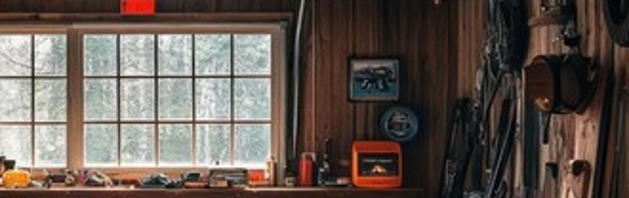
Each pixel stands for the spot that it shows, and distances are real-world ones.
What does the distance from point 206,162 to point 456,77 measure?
1.92 meters

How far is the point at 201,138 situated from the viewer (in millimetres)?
9011

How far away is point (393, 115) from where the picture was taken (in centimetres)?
902

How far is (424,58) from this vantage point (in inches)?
360

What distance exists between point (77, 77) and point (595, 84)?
4.00m

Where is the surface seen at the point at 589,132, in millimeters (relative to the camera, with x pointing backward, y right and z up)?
(-6489, 1398, -174)

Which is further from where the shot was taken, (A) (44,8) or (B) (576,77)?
(A) (44,8)

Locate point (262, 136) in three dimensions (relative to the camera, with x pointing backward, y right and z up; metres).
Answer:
(-9.08, -0.39, -0.28)

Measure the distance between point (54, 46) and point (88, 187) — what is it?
116 centimetres

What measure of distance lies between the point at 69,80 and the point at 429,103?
8.71ft

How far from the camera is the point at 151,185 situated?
8.51 m

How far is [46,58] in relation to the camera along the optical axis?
29.1ft

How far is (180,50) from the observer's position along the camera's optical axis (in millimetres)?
9012

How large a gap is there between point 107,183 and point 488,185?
105 inches

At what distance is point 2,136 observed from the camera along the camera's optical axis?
8.82m

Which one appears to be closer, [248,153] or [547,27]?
[547,27]

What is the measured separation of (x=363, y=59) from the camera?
902 centimetres

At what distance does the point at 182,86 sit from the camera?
29.6 ft

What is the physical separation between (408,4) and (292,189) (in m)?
1.68

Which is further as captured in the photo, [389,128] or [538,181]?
[389,128]

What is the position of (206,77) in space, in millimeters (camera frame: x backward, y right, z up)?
(-9040, -797, 164)
